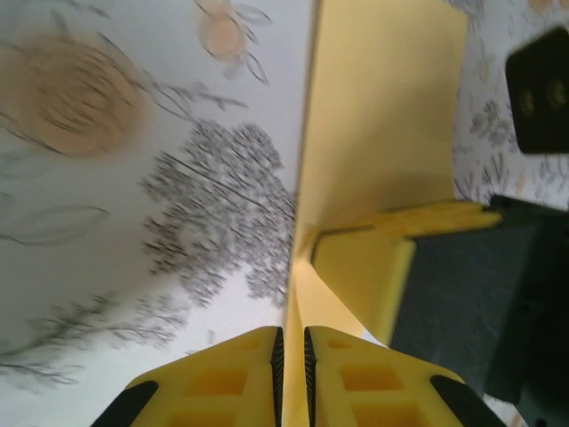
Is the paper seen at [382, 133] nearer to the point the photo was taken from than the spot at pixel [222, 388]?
nope
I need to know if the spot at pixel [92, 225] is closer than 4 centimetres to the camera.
nope
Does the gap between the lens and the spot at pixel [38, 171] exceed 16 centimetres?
nope
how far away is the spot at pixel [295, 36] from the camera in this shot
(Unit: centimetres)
11.2 centimetres.
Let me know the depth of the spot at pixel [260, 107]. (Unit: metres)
I'd say 0.111 metres.
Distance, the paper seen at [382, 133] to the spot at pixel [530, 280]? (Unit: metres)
About 0.076 metres, straight-line.
